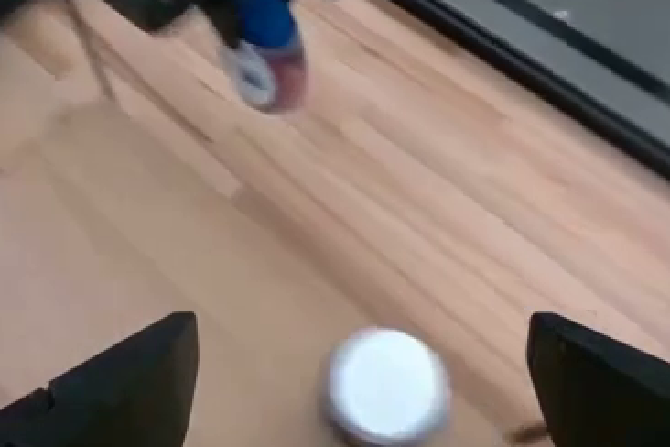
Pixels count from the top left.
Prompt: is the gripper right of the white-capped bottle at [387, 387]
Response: nope

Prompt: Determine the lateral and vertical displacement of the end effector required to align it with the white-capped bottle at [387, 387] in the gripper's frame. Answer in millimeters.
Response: The gripper should go 22 millimeters right and 103 millimeters down.

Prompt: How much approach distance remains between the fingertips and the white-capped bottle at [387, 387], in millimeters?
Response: Around 133 millimeters forward.

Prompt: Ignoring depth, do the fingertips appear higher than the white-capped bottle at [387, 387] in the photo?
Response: Yep.

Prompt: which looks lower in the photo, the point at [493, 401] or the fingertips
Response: In the photo, the point at [493, 401] appears lower than the fingertips.

